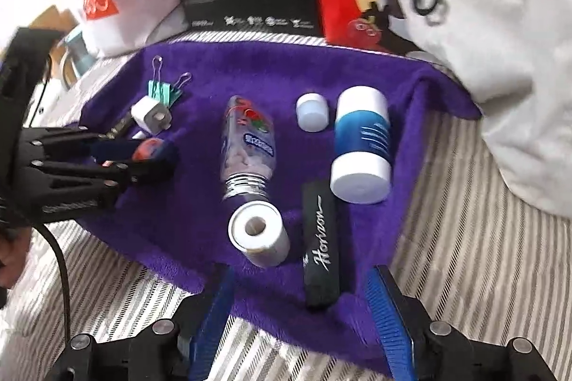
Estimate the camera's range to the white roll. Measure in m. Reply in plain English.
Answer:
0.162 m or so.
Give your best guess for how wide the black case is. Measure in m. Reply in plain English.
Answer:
I'd put it at 0.019 m.
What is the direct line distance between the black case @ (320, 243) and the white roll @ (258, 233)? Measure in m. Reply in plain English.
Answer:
Around 0.035 m.
